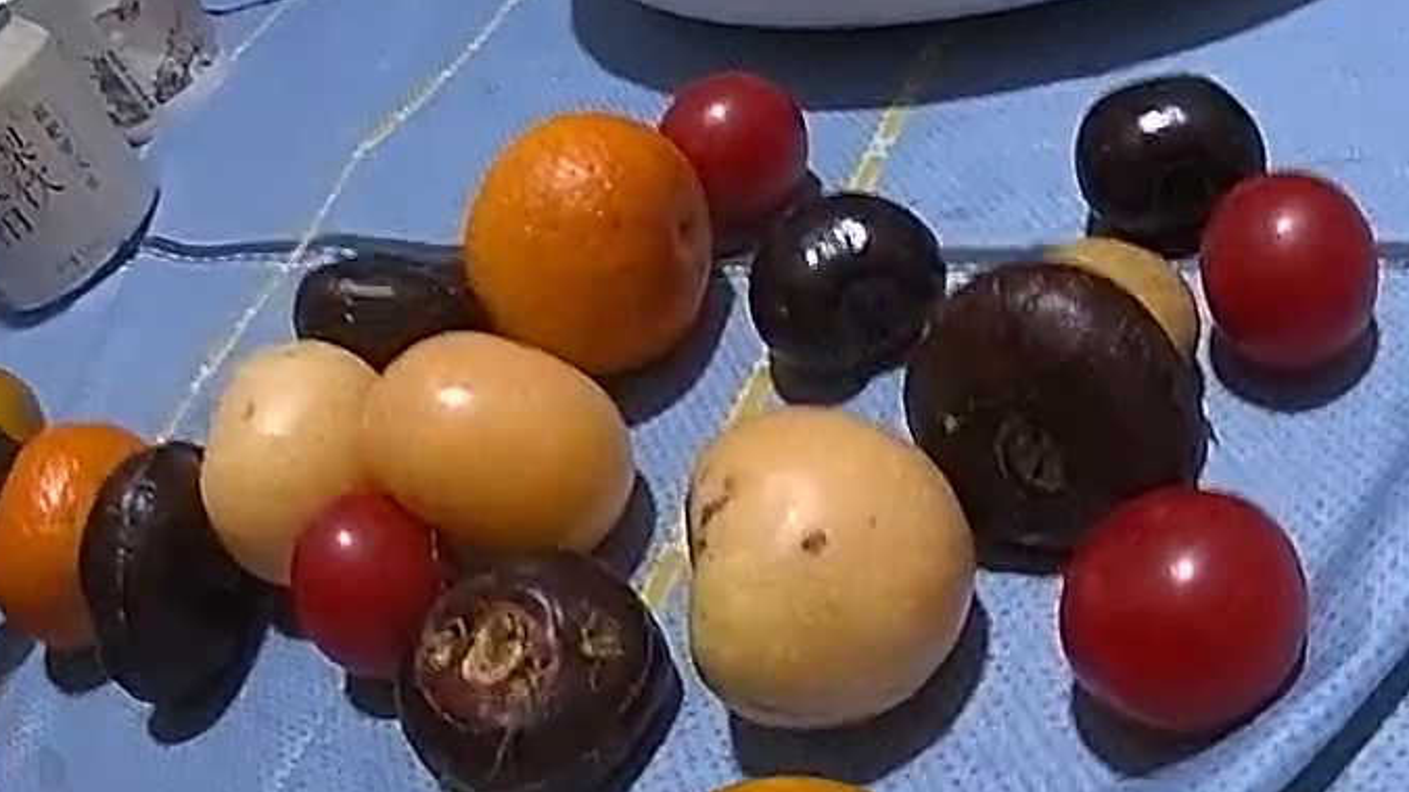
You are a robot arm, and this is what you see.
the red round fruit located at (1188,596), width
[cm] 3
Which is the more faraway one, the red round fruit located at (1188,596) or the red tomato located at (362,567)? red tomato
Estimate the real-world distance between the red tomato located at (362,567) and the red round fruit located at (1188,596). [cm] 12
